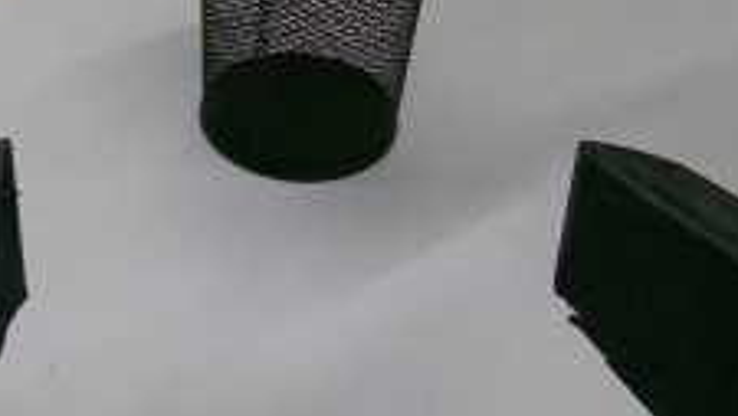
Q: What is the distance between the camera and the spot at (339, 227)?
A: 261 millimetres
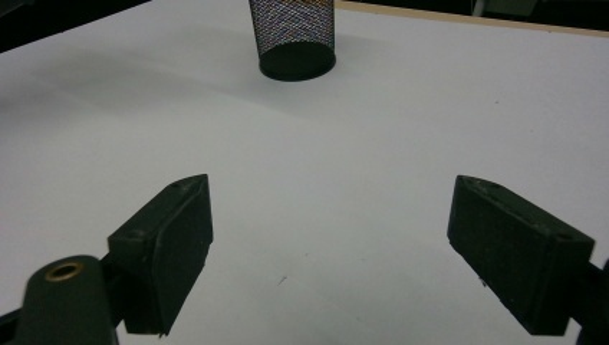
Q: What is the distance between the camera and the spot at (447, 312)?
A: 146 millimetres
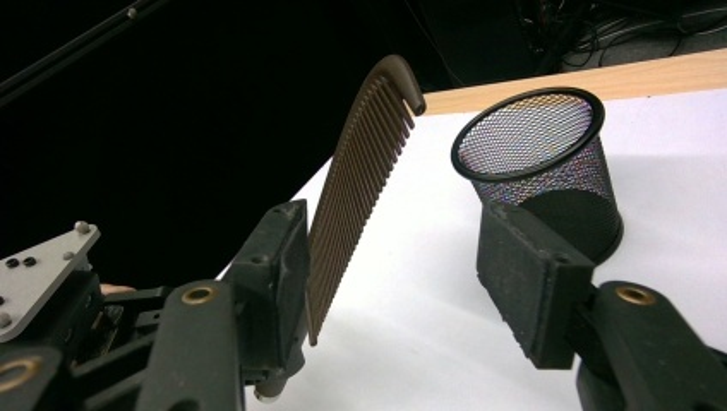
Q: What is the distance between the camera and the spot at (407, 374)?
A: 261 millimetres
